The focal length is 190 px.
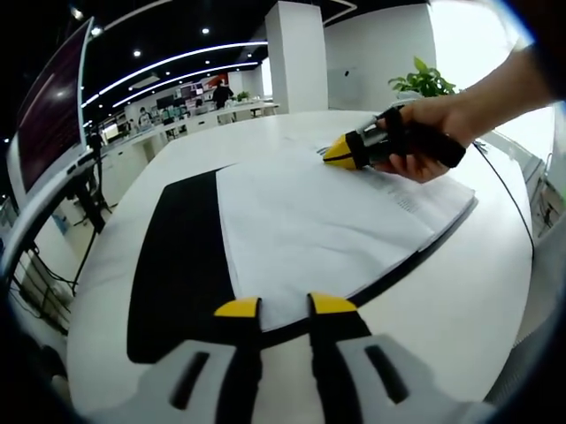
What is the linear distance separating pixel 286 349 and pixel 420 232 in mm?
157

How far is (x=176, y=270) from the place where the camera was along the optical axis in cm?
14.9

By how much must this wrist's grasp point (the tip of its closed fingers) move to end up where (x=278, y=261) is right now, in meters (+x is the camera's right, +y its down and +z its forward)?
(-0.009, -0.018, 0.033)

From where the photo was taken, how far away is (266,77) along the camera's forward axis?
509.0cm

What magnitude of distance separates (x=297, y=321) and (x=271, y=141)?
435mm

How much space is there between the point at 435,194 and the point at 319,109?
300.6 cm

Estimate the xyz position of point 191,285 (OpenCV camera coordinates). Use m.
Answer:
(-0.080, 0.063, 0.136)

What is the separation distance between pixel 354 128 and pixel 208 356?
2.181 feet

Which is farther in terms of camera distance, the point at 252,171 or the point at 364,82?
the point at 364,82

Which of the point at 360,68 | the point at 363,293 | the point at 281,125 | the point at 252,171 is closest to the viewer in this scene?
the point at 363,293

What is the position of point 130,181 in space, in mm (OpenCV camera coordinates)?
(-1890, -376, 1672)

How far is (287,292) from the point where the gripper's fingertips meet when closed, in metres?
0.01

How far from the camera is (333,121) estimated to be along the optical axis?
67.3 centimetres

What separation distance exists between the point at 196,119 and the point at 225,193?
2.16m

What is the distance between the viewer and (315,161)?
0.30 metres

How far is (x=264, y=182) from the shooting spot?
0.26 metres

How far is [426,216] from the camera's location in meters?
0.16

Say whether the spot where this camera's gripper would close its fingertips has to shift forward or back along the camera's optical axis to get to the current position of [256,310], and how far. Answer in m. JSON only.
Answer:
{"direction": "back", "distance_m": 0.027}

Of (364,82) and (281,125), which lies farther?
(364,82)

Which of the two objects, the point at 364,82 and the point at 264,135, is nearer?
the point at 264,135

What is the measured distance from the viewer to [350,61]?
7.584ft

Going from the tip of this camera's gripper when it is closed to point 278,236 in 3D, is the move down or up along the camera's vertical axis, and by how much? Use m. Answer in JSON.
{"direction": "up", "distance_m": 0.036}

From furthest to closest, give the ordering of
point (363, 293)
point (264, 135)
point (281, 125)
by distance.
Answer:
1. point (281, 125)
2. point (264, 135)
3. point (363, 293)

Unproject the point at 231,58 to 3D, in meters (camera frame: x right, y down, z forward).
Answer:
(-1.818, -5.200, 4.501)

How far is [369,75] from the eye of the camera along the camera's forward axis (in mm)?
2160

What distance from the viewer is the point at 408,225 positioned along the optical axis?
157 mm

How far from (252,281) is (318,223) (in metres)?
0.08
